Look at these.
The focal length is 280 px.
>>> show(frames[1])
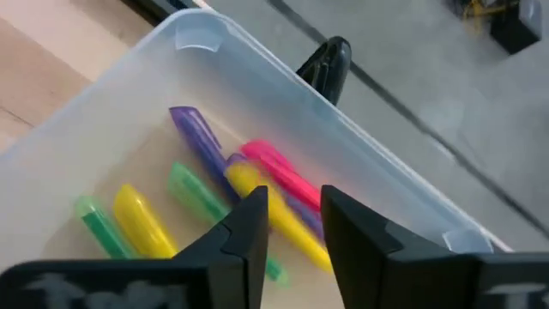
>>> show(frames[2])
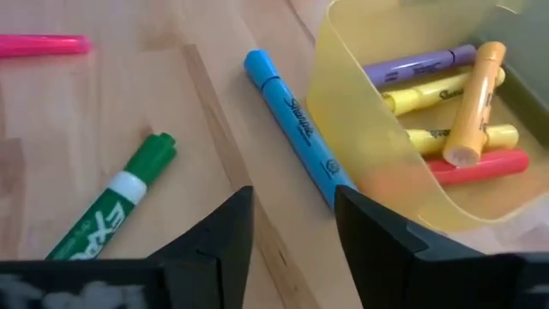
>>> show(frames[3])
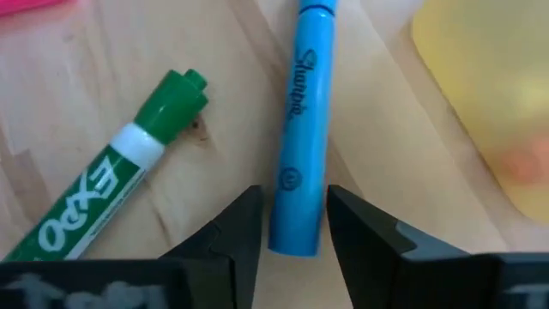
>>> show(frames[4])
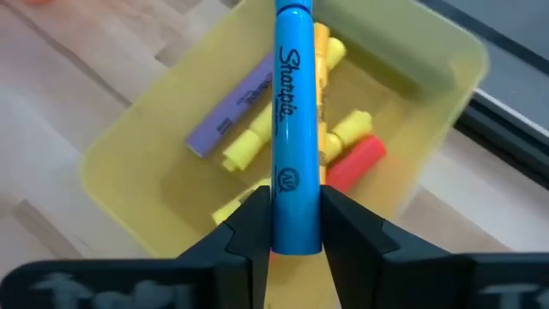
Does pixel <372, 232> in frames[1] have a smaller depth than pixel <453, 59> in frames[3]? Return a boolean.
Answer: True
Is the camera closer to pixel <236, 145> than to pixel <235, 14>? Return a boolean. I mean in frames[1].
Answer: True
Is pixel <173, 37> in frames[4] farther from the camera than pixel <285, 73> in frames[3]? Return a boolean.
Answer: True
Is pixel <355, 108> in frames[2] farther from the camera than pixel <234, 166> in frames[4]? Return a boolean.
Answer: False
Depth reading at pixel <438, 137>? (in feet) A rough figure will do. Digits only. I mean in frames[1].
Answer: 5
